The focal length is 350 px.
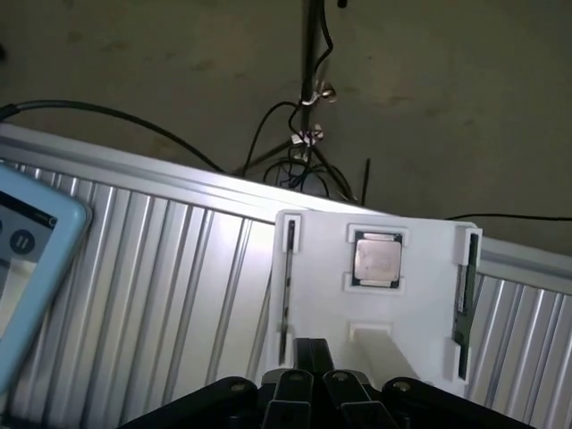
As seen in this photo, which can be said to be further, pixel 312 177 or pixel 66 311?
pixel 312 177

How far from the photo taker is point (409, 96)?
1197mm

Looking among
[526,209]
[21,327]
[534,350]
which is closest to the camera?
[21,327]

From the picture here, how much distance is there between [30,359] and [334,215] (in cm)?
34.6

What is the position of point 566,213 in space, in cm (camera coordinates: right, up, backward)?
(95.6, 1.8, -118.3)

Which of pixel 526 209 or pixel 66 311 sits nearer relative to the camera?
pixel 66 311

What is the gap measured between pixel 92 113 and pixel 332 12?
902mm

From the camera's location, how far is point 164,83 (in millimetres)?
1208

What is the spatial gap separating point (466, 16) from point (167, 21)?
103.7 centimetres

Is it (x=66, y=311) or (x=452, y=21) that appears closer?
(x=66, y=311)

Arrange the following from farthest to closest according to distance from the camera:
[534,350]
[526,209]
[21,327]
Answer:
[526,209]
[534,350]
[21,327]

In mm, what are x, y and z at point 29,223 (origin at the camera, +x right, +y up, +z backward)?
(-241, -5, -328)

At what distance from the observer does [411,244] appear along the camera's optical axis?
341 millimetres

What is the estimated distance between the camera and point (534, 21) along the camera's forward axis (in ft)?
3.947

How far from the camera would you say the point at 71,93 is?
3.972ft

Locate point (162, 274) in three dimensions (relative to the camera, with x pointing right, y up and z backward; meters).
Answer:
(-0.125, -0.057, -0.358)

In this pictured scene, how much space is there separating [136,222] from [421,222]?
28.4 cm

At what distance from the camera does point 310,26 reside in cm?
30.0

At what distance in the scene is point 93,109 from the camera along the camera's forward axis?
1.326ft

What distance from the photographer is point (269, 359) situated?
0.345 meters

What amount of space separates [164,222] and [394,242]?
8.97 inches

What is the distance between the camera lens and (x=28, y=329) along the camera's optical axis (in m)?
0.329

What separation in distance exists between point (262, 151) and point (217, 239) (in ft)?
2.882
